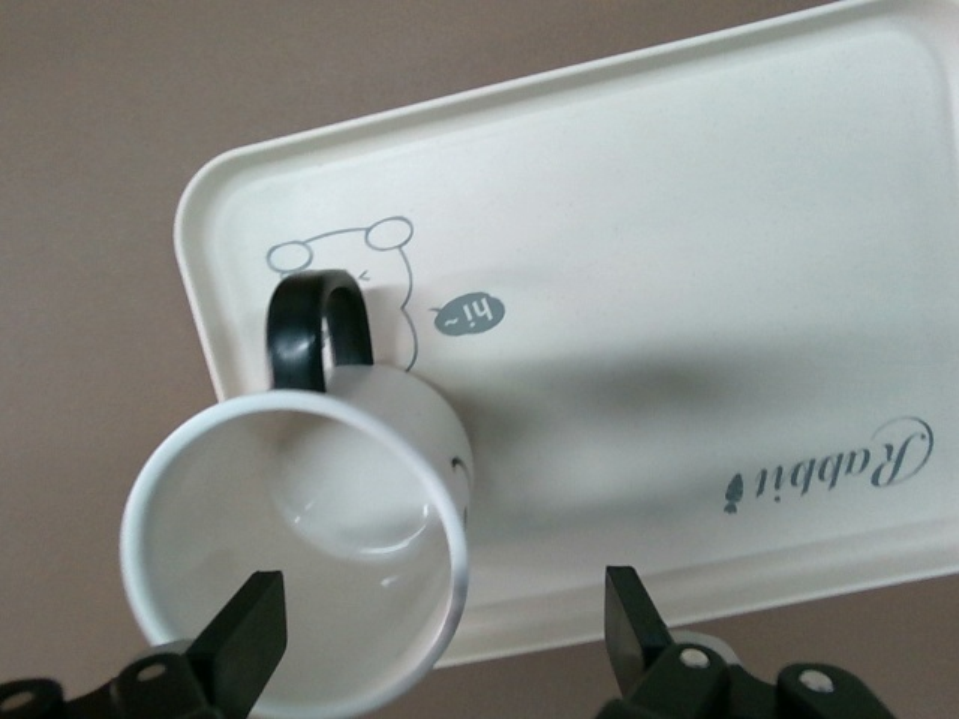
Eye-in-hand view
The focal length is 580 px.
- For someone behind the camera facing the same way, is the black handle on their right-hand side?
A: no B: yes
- A
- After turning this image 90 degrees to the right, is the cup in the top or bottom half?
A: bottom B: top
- B
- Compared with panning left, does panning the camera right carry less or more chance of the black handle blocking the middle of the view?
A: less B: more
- A
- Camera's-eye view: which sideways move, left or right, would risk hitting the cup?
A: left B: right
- A
